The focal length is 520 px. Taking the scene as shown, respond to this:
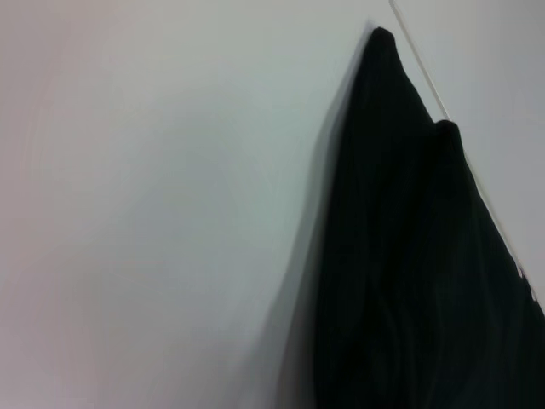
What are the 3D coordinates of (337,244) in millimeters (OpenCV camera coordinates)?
(32, 16, 232)

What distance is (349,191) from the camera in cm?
24.3

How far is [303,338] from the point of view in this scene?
0.22 metres

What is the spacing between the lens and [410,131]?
0.921ft

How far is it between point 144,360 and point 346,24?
193 millimetres

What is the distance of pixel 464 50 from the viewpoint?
0.38 metres

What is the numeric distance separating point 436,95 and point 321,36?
4.65 inches

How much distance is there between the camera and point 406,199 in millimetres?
262

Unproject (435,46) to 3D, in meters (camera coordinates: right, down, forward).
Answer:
(0.110, -0.105, 0.340)

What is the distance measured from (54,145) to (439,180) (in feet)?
0.65

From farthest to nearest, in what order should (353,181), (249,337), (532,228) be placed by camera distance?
(532,228)
(353,181)
(249,337)

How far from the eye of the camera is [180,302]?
0.562 ft

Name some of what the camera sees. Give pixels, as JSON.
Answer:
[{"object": "shirt", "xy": [409, 273]}]

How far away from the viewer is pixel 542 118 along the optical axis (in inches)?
20.88

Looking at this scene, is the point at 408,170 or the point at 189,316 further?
the point at 408,170

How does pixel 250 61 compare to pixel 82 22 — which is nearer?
pixel 82 22

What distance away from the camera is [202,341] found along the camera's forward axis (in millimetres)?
176

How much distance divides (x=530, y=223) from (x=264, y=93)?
348 millimetres
